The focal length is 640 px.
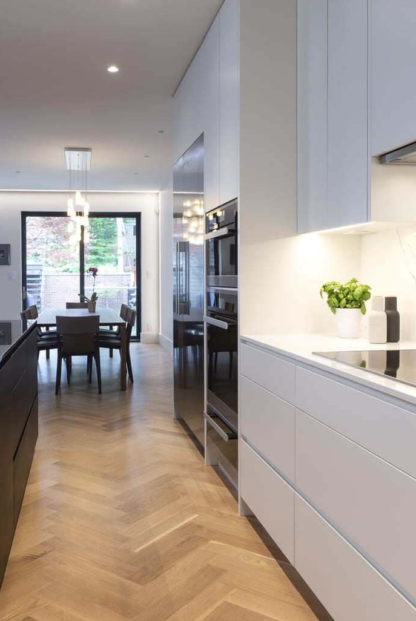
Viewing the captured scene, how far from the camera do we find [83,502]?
330cm

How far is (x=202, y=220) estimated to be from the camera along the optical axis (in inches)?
155

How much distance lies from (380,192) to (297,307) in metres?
0.92

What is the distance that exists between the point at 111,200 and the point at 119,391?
5.48 m

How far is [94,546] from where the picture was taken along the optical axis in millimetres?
2752

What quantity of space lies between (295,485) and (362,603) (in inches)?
24.1

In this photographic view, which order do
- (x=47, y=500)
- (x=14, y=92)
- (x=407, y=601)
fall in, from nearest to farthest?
(x=407, y=601)
(x=47, y=500)
(x=14, y=92)

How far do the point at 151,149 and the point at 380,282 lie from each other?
16.1ft

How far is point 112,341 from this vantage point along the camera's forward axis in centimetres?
723

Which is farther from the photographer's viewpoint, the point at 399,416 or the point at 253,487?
the point at 253,487

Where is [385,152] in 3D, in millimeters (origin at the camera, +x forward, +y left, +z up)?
(2137, -597, 531)

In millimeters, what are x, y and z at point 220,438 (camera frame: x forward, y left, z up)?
(3520, -68, -712)

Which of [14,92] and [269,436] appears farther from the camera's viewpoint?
[14,92]

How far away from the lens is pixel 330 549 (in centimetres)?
196

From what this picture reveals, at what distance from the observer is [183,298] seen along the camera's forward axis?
15.2ft

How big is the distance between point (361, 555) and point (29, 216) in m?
10.4

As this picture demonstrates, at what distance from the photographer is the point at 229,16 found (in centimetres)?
317

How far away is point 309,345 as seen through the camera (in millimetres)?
2534

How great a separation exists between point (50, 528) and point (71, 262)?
28.2 feet

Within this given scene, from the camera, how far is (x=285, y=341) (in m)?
2.69

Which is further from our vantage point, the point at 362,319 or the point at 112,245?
the point at 112,245

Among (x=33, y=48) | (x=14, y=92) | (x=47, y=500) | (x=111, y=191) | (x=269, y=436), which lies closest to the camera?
(x=269, y=436)

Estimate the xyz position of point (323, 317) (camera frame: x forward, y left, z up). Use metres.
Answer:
(3.06, -0.56, -0.03)
